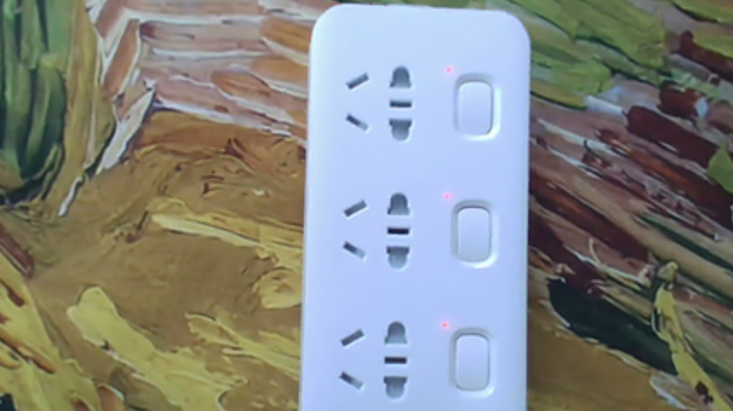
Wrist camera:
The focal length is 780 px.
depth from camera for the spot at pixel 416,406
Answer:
0.248 metres
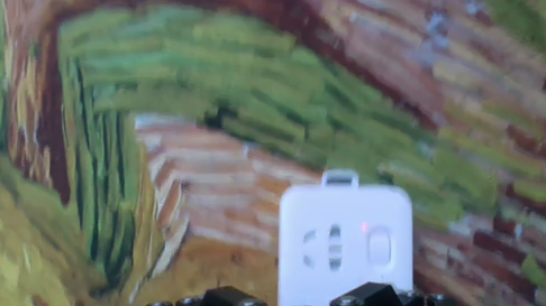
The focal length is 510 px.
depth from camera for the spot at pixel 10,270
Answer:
0.285 metres
